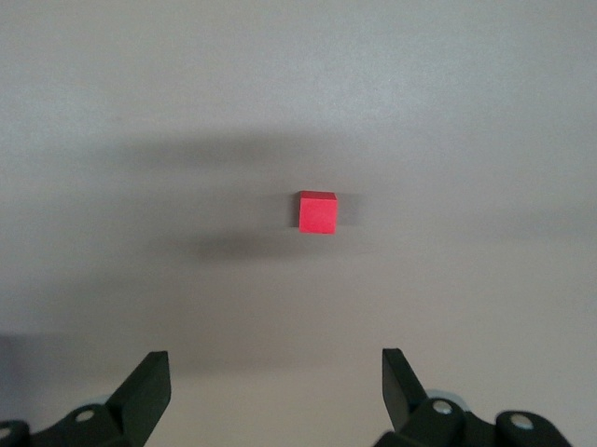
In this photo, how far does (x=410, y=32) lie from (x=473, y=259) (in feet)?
0.801

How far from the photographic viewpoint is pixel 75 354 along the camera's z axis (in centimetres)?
43.3

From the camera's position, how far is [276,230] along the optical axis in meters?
0.389

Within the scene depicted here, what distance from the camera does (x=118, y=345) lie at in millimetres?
429

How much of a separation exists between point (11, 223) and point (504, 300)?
21.82 inches

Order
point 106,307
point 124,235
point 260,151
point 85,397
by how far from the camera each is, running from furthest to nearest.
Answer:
point 85,397 → point 106,307 → point 124,235 → point 260,151

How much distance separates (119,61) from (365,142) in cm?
24.9

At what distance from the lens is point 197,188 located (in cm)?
37.6

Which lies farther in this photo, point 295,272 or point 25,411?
point 25,411

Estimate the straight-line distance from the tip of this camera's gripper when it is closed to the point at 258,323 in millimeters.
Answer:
265

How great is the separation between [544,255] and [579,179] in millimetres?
88

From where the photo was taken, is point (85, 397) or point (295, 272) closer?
point (295, 272)

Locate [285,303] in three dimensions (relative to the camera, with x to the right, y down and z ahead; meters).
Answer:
(-0.017, 0.089, 0.413)

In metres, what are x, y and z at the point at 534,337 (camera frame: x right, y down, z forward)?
(0.279, 0.135, 0.426)

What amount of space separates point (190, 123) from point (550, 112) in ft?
1.169

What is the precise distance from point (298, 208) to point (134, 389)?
279mm

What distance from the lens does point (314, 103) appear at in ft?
1.155

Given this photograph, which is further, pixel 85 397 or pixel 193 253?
pixel 85 397

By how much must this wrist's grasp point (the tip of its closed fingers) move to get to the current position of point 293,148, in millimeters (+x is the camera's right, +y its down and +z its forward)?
(3, -137, 201)

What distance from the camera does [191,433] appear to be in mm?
466

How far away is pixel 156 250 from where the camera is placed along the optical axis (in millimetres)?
395

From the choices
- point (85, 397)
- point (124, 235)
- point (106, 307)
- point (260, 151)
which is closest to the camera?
point (260, 151)

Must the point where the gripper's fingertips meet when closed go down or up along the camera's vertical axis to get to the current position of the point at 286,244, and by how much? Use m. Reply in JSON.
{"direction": "up", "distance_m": 0.039}

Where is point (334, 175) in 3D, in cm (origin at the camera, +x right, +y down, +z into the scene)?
(3.5, -5.1, 37.2)

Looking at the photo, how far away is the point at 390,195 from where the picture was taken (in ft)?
1.240

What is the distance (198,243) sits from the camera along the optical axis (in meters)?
0.393

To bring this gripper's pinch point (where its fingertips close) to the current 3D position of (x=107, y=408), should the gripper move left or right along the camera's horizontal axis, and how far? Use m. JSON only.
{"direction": "left", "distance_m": 0.049}
